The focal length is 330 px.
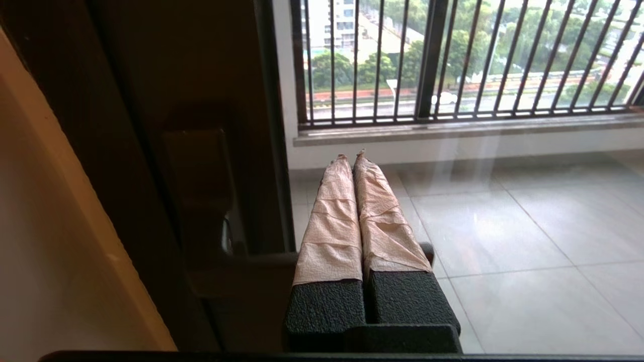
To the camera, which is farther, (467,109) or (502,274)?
(467,109)

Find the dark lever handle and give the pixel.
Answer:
[251, 259]

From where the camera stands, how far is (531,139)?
2.09 meters

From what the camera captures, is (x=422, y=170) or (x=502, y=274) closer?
(x=502, y=274)

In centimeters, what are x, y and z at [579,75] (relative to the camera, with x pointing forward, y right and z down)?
(208.0, 166.1, -71.9)

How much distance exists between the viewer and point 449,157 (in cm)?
208.4

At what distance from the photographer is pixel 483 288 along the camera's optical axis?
1424 mm

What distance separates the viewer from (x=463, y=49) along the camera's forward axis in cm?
182.1

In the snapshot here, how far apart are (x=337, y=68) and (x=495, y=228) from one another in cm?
120.3

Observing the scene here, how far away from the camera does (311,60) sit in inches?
68.68

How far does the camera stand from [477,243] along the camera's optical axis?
1627 millimetres

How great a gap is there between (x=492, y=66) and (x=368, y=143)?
0.86m

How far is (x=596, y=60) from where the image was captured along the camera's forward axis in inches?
80.03

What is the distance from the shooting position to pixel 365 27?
5.485ft

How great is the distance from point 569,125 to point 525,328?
1.53 m

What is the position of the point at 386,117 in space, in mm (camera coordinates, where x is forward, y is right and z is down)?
(2027, 400, -427)

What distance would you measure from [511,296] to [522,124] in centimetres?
123.6
